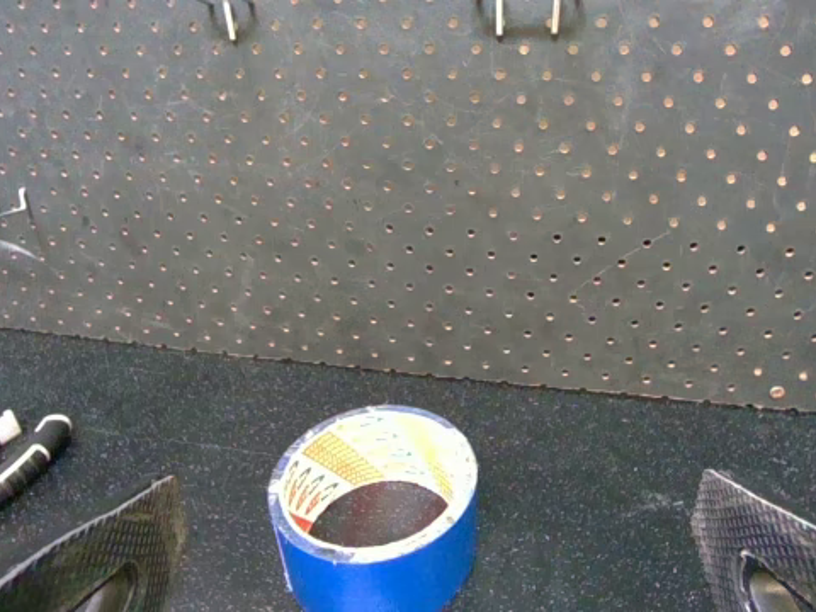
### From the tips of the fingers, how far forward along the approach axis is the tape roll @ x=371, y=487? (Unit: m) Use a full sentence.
Along where the gripper points, the separation between its tips and the tape roll @ x=371, y=487 is 0.12 m.

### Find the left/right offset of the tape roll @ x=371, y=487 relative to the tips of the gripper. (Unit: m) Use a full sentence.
Relative to the jaws, the side-to-side position of the tape roll @ x=371, y=487 is 0.05 m to the left.

